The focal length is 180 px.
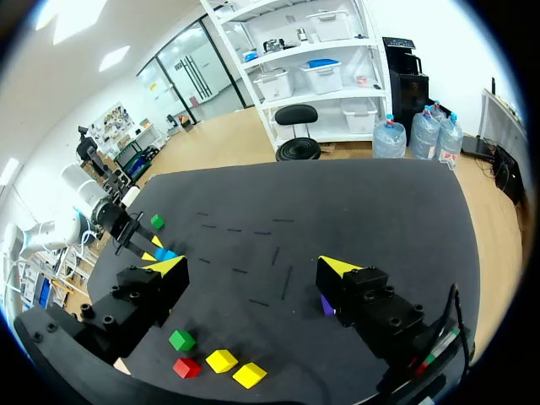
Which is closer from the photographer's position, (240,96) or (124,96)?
(240,96)

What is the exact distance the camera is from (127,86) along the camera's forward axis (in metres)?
3.461

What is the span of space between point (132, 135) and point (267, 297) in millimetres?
5894

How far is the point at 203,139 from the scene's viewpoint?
10.357 feet

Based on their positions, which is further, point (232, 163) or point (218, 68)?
point (218, 68)

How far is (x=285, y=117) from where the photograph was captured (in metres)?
1.144

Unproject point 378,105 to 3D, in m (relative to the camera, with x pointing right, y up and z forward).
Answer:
(1.091, 0.841, 1.197)

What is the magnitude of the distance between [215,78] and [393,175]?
3.999m

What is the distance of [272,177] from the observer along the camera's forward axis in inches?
17.34

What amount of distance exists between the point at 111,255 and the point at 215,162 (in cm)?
195.1

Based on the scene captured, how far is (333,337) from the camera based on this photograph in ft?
0.553

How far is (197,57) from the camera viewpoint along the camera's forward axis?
2795 millimetres

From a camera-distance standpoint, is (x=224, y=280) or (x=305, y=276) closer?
(x=305, y=276)

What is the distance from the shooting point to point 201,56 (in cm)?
276.5

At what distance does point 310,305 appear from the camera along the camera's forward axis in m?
0.216

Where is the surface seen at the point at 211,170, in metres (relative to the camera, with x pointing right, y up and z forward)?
(-0.161, 0.089, 0.587)

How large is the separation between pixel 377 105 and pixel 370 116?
0.844 ft

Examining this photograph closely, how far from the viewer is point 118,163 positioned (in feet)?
11.650

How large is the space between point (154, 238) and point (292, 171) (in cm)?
38.1

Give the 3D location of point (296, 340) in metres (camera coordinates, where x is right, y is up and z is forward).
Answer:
(0.053, -0.201, 0.186)

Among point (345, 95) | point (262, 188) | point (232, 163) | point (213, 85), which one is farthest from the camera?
point (213, 85)

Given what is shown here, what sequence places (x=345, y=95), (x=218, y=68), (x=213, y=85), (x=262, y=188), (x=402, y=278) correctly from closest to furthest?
(x=402, y=278) < (x=262, y=188) < (x=345, y=95) < (x=218, y=68) < (x=213, y=85)

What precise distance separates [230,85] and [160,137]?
2.536 metres
